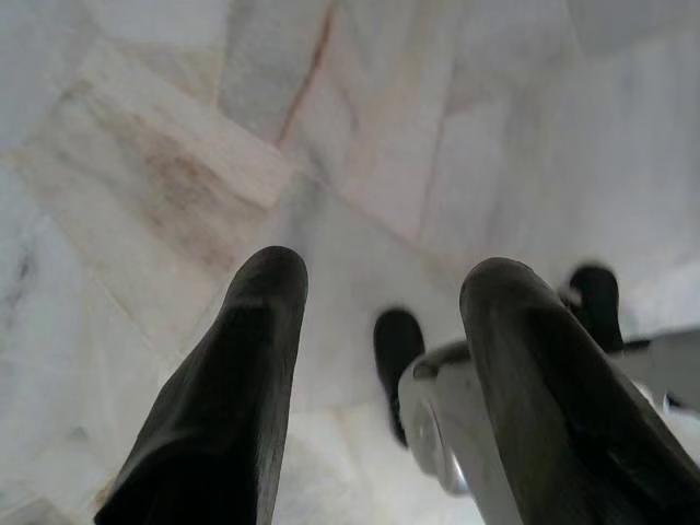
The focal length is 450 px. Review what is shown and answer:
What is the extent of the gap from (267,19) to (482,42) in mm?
302

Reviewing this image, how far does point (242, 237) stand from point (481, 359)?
0.57 meters

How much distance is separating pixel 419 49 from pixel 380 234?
0.26m

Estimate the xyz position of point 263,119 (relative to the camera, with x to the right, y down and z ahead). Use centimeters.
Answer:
(-12.4, -19.6, 61.8)

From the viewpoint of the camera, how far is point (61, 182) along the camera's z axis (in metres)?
0.63

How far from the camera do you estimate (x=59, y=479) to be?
64.2 centimetres

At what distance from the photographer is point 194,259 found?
2.063 feet

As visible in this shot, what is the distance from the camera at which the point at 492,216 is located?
24.74 inches

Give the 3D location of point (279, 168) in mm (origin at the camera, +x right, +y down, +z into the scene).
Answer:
(-101, -128, 621)

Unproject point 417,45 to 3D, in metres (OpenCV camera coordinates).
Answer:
(0.091, -0.300, 0.615)

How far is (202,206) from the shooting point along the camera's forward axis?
2.052ft

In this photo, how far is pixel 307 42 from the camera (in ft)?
2.01

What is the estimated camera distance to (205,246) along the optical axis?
24.71 inches

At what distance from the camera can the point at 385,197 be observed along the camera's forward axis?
2.042ft

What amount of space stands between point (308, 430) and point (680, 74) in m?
0.73

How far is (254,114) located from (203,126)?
7.3 cm

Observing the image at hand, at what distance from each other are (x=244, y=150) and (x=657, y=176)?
1.940 feet

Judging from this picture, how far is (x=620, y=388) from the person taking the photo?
64mm
